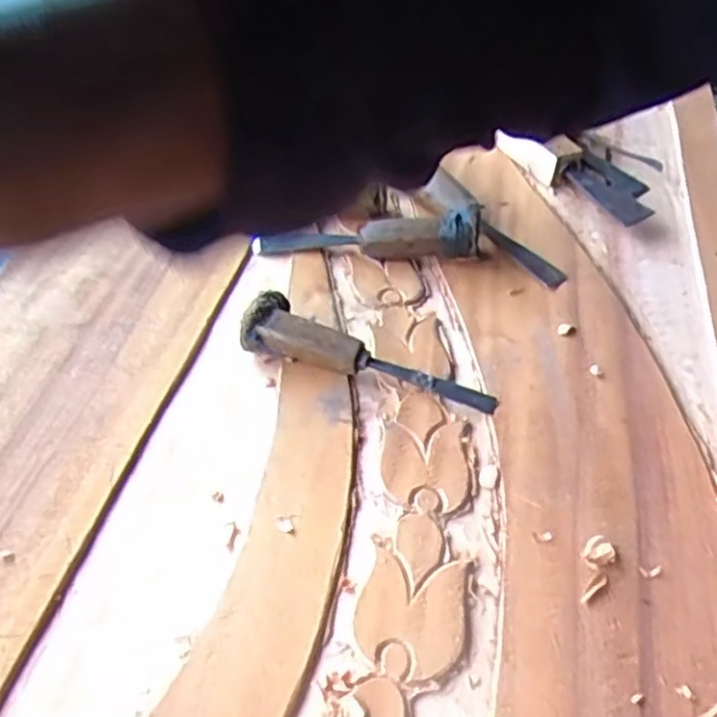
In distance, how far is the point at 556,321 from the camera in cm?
53.8

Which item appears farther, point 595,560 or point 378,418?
point 378,418

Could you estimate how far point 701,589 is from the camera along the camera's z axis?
15.09 inches

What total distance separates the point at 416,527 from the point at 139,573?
156 mm

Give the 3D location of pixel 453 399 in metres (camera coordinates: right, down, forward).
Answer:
(0.063, 0.027, 0.476)

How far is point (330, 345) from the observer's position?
0.478 metres

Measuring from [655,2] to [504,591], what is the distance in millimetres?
285

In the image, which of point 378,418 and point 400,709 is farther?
point 378,418

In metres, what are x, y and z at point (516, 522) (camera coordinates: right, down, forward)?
(0.090, 0.094, 0.414)

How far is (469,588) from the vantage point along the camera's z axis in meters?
0.389

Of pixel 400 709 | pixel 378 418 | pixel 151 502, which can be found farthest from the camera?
pixel 378 418

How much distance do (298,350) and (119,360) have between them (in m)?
0.128

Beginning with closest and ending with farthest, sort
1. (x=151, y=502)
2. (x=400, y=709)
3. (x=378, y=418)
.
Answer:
(x=400, y=709)
(x=151, y=502)
(x=378, y=418)

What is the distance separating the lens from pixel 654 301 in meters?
0.557

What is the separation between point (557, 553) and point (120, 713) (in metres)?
0.239

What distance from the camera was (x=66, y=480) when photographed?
0.433 m

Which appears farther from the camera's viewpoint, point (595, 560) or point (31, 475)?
point (31, 475)

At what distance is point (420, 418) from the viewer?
1.536 feet

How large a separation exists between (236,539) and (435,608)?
11.9 cm

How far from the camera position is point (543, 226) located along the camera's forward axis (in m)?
0.623

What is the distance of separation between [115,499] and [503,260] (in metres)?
0.350

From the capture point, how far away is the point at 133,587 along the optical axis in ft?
1.278

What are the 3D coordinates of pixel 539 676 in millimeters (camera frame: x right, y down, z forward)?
(88, 155, 353)
